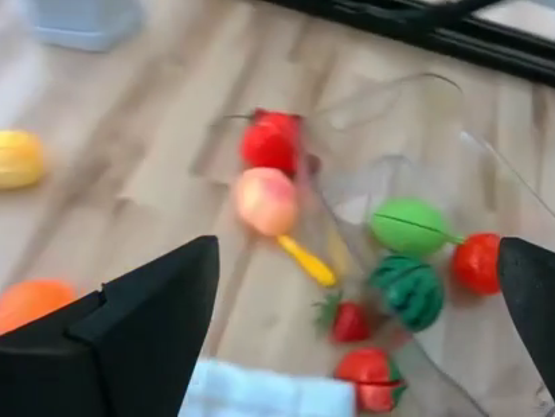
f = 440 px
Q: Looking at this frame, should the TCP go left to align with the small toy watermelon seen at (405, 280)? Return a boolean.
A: false
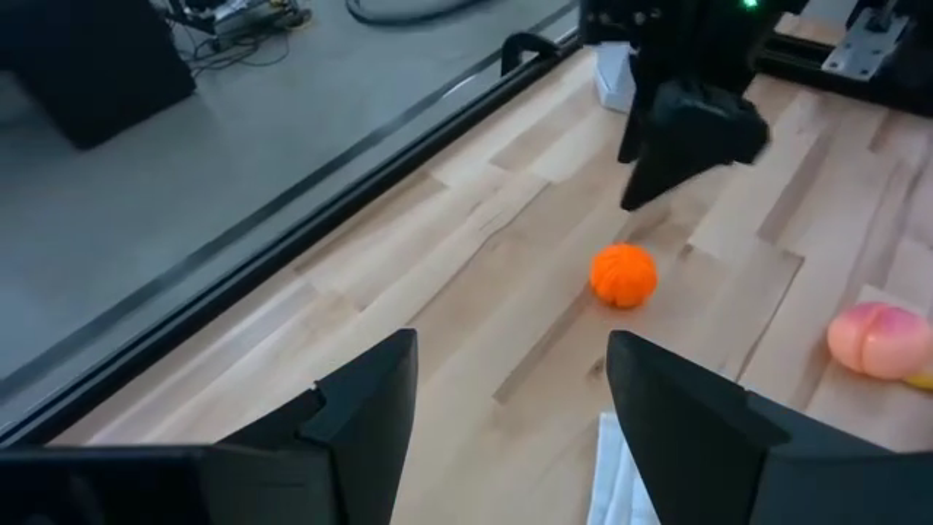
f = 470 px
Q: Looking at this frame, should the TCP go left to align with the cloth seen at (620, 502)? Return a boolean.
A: false
